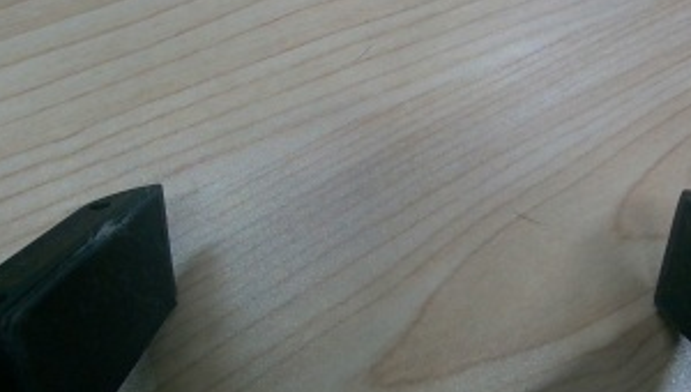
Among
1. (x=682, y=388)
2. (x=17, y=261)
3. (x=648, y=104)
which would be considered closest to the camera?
(x=17, y=261)

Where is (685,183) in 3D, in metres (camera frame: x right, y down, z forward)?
(0.074, -0.003, 0.104)

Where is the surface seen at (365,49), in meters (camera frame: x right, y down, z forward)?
(0.005, -0.036, 0.121)

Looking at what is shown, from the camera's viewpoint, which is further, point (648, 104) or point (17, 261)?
point (648, 104)

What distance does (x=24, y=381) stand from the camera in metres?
0.057

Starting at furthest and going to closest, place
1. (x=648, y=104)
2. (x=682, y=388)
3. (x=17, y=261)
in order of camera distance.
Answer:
1. (x=648, y=104)
2. (x=682, y=388)
3. (x=17, y=261)

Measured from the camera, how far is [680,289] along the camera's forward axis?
0.257ft

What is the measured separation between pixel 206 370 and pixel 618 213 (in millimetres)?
88

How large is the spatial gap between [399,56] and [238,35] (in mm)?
40

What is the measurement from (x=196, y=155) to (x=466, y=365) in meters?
0.071

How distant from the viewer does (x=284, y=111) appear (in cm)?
11.5

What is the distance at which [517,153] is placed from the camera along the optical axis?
0.109 m

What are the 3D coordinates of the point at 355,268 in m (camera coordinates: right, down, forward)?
(0.002, 0.014, 0.100)

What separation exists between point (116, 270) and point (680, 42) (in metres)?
0.135

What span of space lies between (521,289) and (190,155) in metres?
0.075

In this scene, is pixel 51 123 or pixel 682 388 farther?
pixel 51 123

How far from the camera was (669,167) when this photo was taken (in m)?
0.106

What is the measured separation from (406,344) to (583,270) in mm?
39

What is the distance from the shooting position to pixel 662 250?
9.8 centimetres

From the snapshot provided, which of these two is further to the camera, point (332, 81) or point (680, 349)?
point (332, 81)

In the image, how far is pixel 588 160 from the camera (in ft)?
0.352

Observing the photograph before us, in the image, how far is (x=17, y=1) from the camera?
0.131 m

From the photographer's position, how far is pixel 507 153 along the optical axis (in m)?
0.109
